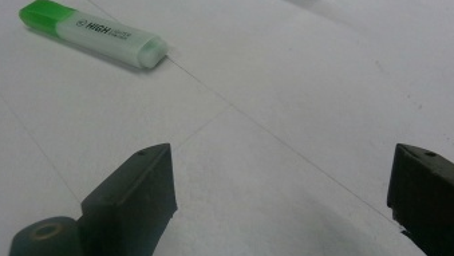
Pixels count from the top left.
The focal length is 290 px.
Does the highlighter have a width larger than 4 centimeters?
No

How far does the camera sit from the highlighter? Answer in centimetres. Just the number.
19.0

